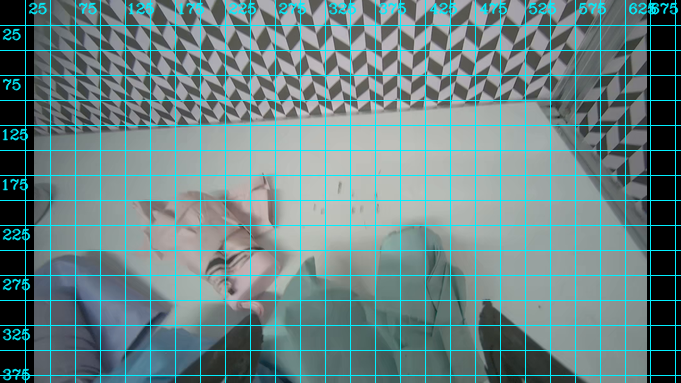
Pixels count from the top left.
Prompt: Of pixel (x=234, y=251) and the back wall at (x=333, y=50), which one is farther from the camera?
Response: The back wall at (x=333, y=50)

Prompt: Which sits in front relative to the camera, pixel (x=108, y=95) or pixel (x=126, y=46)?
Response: Pixel (x=126, y=46)

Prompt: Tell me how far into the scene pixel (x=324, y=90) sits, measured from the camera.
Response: 39.5cm

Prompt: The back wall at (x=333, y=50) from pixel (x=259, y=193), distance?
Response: 24.8cm

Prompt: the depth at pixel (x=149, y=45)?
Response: 36.2cm

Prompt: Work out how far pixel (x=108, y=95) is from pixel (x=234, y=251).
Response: 50.2cm

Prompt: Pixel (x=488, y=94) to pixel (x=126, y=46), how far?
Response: 63.0cm

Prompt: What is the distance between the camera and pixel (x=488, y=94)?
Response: 37.7cm

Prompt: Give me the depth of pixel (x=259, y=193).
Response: 27.9cm

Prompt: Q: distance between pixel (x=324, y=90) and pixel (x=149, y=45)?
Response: 30.1cm

